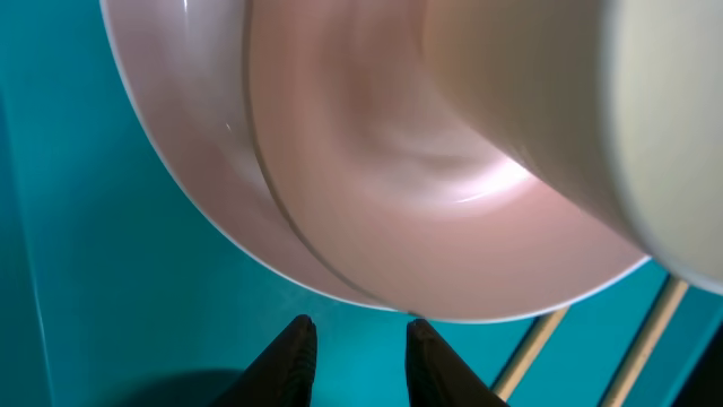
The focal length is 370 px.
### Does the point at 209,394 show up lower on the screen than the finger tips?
yes

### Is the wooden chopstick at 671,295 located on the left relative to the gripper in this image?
no

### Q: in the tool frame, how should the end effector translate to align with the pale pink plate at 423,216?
right 0.022 meters; up 0.012 meters

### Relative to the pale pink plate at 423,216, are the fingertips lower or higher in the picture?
lower

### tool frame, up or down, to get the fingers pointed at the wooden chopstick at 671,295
down

